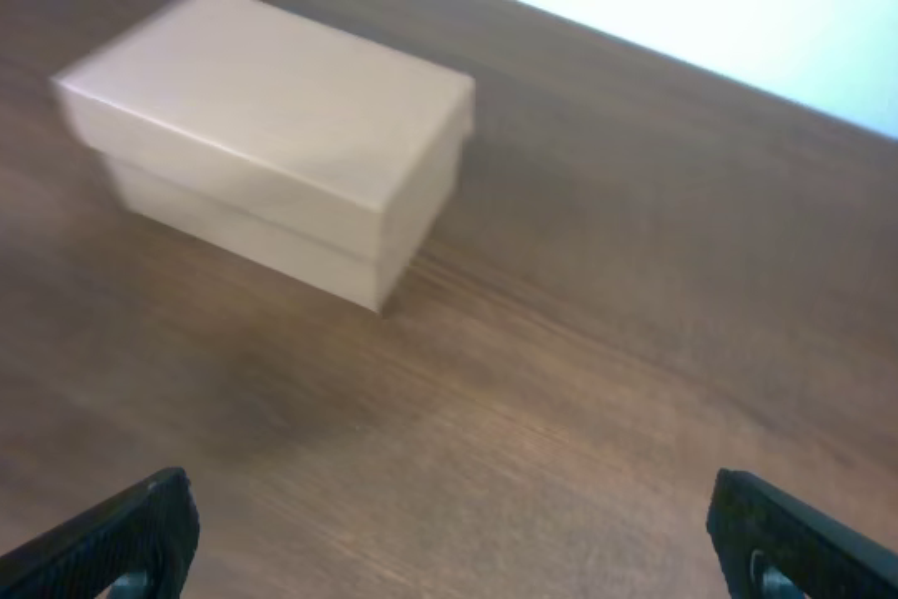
Q1. am I lined up on the box seen at x=280, y=132 to within 4.5 centimeters
A1. No

Q2. What's the approach-axis offset to the box seen at x=280, y=132 from the fingertips?
A2. That'd be 23 centimeters.

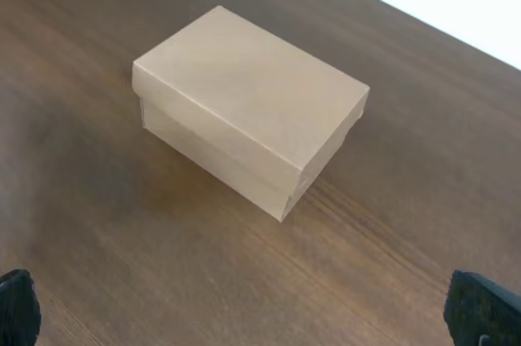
Q3. What's the approach-axis offset to the box seen at x=251, y=107 from the fingertips?
A3. That'd be 30 centimeters.

